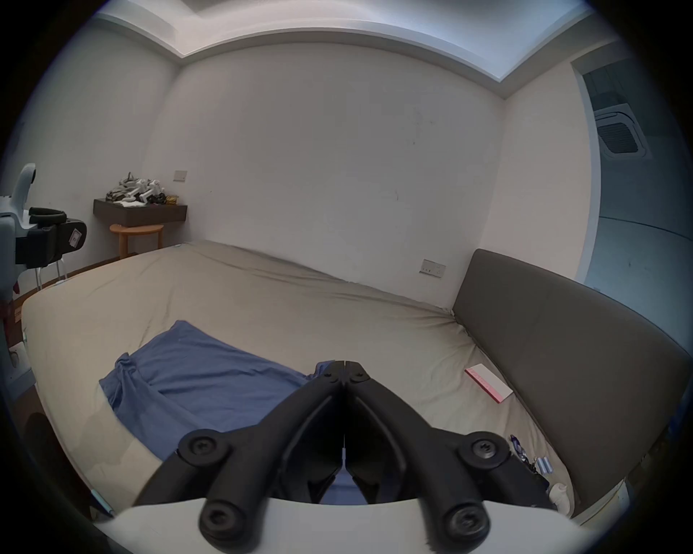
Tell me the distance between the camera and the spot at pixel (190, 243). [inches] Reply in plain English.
The distance from the camera to the spot at pixel (190, 243) is 46.6 inches.
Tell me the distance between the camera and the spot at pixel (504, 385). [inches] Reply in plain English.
The distance from the camera to the spot at pixel (504, 385) is 23.9 inches.
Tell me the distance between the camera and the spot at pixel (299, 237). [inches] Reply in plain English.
The distance from the camera to the spot at pixel (299, 237) is 52.8 inches.
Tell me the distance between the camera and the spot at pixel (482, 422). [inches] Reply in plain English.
The distance from the camera to the spot at pixel (482, 422) is 16.9 inches.
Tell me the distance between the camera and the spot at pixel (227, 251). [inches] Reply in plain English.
The distance from the camera to the spot at pixel (227, 251) is 48.5 inches.
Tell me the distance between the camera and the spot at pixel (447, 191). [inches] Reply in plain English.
The distance from the camera to the spot at pixel (447, 191) is 46.7 inches.
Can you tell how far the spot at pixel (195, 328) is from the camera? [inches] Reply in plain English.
By my estimate, the spot at pixel (195, 328) is 20.2 inches from the camera.
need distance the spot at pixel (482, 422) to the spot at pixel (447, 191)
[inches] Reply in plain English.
Straight-line distance, the spot at pixel (482, 422) to the spot at pixel (447, 191): 51.0 inches.
